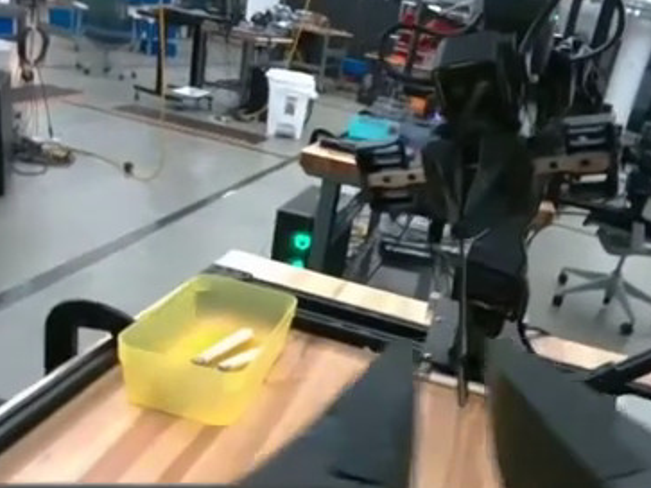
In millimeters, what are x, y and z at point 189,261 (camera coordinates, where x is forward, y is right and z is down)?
(3013, -667, 89)

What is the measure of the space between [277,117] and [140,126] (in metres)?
1.184

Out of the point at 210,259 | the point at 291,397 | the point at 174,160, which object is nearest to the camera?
the point at 291,397

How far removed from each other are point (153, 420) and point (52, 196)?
132.26 inches

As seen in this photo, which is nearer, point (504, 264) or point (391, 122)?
point (504, 264)

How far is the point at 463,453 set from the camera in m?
0.569

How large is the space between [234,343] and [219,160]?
4.284m

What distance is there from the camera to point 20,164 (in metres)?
3.988

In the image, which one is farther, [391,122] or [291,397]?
[391,122]

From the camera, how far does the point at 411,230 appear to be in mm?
3003

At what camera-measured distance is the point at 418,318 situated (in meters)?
0.815

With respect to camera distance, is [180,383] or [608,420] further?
[180,383]

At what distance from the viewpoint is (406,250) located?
9.284 ft

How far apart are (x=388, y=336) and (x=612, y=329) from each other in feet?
8.412

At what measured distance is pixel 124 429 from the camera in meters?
0.550

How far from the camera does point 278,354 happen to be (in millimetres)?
694

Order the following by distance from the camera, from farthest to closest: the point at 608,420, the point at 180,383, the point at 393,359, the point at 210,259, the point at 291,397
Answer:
the point at 210,259 > the point at 291,397 > the point at 180,383 > the point at 393,359 > the point at 608,420

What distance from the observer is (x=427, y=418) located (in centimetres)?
61.7

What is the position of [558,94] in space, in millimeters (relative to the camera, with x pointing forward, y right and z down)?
(470, 196, -126)

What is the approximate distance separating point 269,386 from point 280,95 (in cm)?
496.5

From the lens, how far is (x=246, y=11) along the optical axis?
5.486m

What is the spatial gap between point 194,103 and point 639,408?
5.780 meters

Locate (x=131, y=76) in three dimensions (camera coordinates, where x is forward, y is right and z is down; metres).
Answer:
(6.090, -1.886, -1.652)
